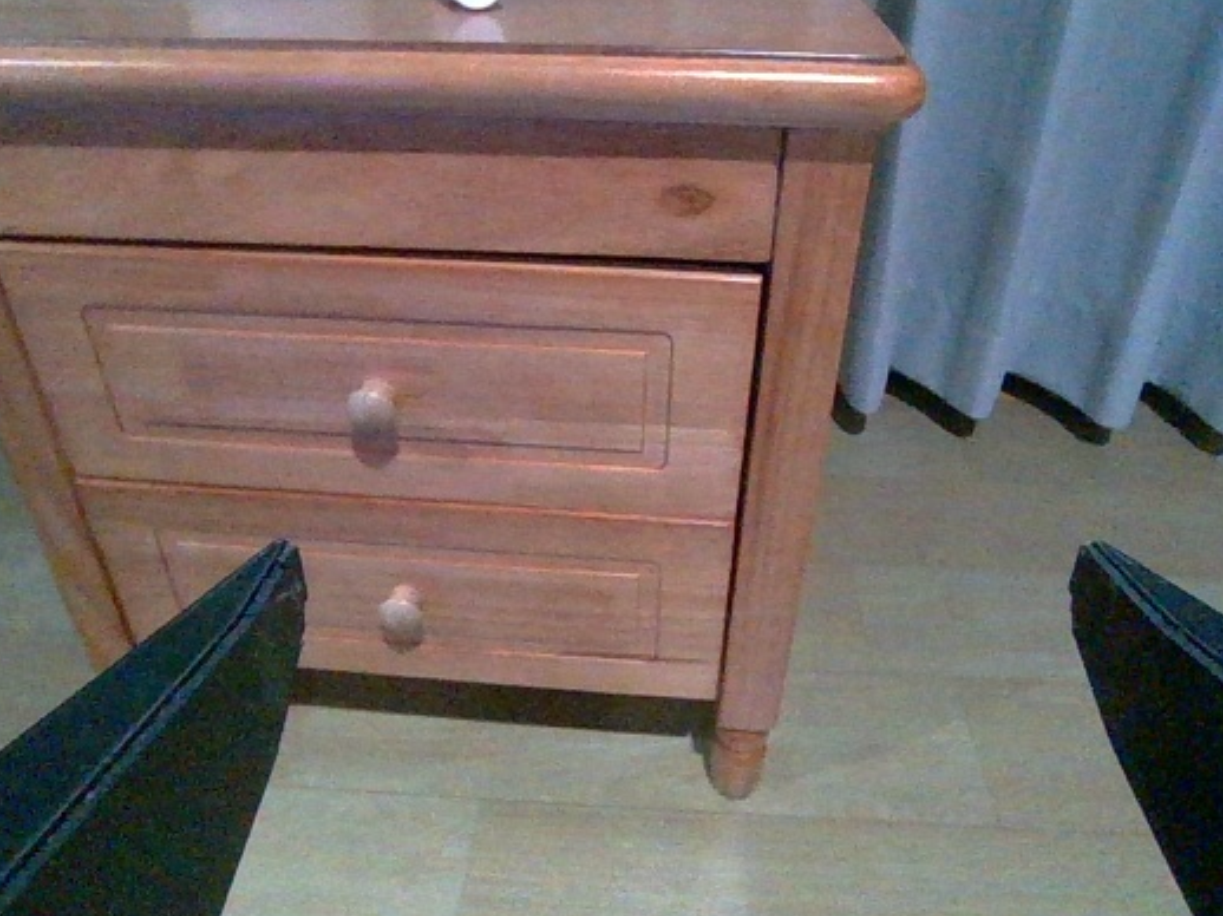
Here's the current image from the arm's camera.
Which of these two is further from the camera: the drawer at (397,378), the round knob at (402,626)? the round knob
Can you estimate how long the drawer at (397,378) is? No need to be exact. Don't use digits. thirty-eight centimetres
